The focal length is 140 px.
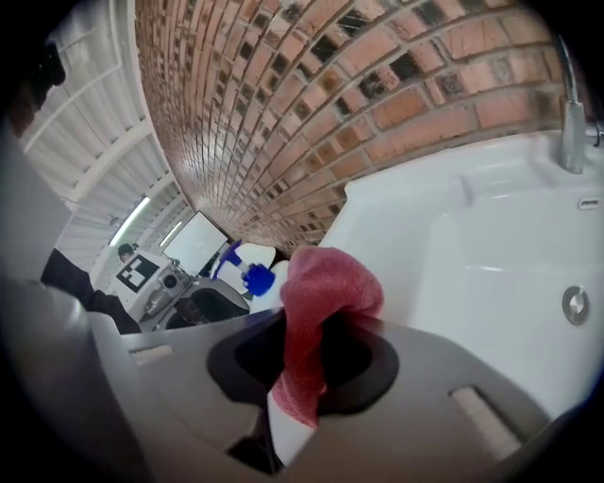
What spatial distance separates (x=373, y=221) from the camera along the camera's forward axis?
28.1cm

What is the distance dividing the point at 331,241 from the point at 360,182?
0.190 m

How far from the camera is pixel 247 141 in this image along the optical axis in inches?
18.83

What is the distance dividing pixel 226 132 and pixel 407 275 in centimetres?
78.4

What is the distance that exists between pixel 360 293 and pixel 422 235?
19.5 cm

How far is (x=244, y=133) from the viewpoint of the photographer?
45.1cm

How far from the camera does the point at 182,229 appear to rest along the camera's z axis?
279.7cm

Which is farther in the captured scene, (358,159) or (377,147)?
(358,159)

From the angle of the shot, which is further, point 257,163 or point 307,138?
point 257,163

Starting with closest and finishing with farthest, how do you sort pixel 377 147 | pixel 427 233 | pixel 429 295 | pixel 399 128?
pixel 429 295
pixel 427 233
pixel 399 128
pixel 377 147

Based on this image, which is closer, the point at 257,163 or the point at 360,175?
the point at 360,175

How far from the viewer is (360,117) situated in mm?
238

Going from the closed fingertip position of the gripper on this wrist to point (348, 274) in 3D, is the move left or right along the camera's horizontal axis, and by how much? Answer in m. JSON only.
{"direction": "right", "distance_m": 0.035}

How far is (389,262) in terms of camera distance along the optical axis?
205 mm

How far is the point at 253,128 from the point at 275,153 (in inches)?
4.77

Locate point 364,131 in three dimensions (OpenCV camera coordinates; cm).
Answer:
(13.9, -23.9, 25.8)

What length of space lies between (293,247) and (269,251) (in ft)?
1.599

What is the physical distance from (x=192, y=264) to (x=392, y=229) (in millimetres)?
4002

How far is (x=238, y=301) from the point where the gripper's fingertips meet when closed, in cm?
9.5

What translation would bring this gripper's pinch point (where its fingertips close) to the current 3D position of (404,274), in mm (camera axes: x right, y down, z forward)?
(155, -1, 71)

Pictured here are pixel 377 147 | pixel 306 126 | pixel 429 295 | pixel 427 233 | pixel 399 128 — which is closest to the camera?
pixel 429 295

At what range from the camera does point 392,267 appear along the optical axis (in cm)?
19.7

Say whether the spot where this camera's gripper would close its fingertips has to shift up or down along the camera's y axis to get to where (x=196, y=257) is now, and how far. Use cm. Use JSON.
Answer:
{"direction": "down", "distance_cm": 40.9}

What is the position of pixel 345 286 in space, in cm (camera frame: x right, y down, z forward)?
(2.5, 2.8, 7.7)

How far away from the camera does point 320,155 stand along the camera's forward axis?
1.230 feet

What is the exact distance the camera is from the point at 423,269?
0.162 metres

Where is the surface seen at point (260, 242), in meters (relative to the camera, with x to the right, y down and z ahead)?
(-0.536, 0.060, 1.765)
